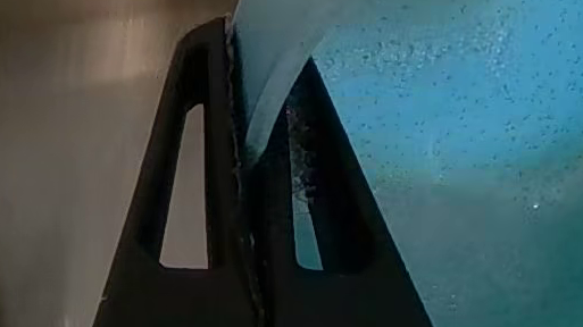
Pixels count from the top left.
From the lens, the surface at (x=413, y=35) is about 6.0 inches away.
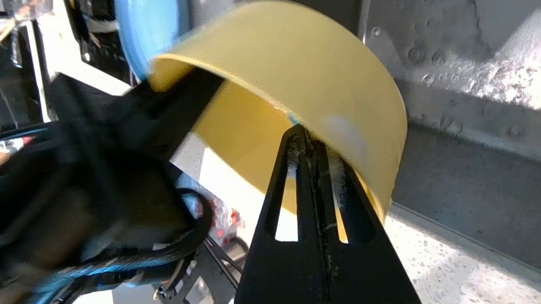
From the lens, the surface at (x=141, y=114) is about 7.0 inches away.
